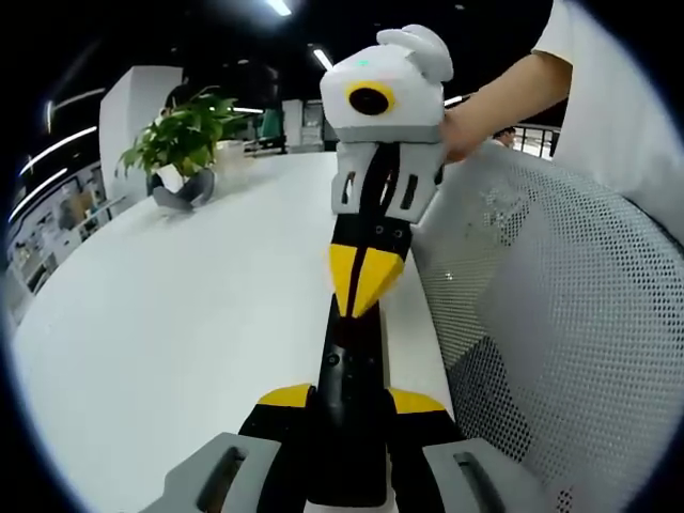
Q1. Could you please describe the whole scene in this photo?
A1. A wide-angle view shows a white table in an indoor space with a dark ceiling and bright strip lights. A person in a white top is using a white hand-held gripper with yellow tips, near a long black object in front of the camera. A light grey mesh basket is on the right, and a leafy green plant is towards the back left.

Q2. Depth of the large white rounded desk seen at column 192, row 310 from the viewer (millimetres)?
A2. 170

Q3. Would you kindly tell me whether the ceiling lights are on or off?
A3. The ceiling lights are on.

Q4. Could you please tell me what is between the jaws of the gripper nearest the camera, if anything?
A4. A long black object.

